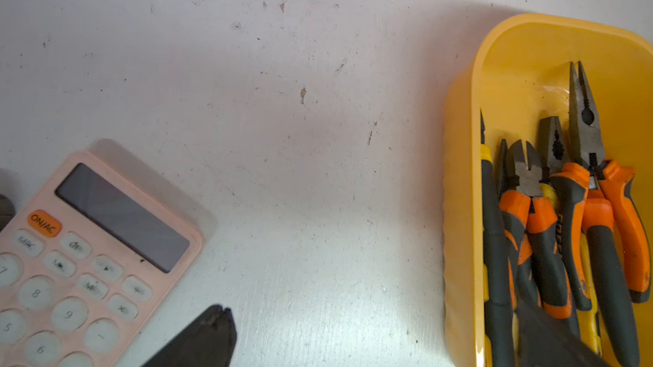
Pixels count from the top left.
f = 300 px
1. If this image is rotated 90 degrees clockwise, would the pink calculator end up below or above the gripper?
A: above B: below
A
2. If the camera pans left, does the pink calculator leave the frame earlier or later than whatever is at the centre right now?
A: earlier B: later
B
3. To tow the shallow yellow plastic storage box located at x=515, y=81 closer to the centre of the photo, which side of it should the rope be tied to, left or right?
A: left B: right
A
